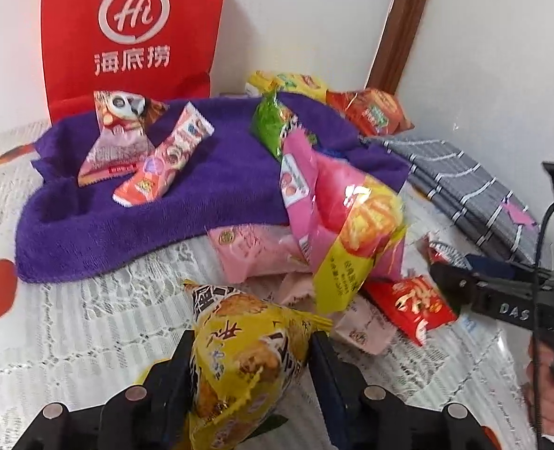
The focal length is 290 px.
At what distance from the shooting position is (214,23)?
30.5 centimetres

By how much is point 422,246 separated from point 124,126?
29.2 centimetres

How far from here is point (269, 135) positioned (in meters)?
0.303

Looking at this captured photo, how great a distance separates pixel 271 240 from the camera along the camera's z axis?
177 millimetres

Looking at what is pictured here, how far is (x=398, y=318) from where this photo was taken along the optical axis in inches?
6.21

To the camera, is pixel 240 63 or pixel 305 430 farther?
pixel 240 63

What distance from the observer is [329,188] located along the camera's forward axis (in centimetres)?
15.7

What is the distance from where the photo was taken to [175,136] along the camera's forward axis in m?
0.232

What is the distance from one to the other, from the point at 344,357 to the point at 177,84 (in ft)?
1.202

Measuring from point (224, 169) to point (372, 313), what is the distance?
0.599 feet

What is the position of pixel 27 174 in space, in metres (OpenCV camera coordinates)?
(-0.256, -0.065, 0.216)

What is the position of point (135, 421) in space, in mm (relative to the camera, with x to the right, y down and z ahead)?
(-36, 50, 56)

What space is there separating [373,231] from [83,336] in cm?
16.6

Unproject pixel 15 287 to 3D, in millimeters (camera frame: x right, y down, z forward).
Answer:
(-166, 33, 125)

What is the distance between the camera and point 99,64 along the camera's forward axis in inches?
10.21

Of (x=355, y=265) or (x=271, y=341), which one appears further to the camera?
(x=355, y=265)

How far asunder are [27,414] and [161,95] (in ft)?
1.217

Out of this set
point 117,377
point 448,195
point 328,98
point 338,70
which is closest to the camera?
point 117,377

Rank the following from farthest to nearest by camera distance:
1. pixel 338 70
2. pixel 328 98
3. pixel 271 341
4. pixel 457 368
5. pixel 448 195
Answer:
pixel 338 70, pixel 328 98, pixel 448 195, pixel 457 368, pixel 271 341

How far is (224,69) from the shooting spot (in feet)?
1.544

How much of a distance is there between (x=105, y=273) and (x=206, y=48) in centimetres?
31.7

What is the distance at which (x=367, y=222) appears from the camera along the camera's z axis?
149 mm

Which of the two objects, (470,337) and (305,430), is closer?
(305,430)
